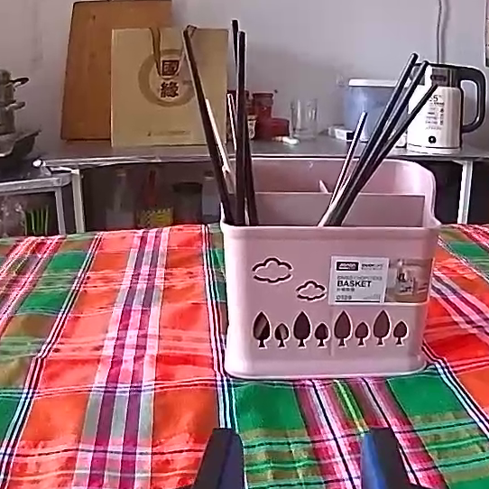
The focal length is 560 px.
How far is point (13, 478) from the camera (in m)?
0.269
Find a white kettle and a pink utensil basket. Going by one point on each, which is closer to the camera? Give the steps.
White kettle: pixel (440, 126), depth ≈ 135.3 cm
Pink utensil basket: pixel (320, 301), depth ≈ 37.6 cm
Compare the depths: 37.6 < 135.3
Closer: pink utensil basket
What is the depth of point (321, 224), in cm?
36.3
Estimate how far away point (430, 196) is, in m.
0.389
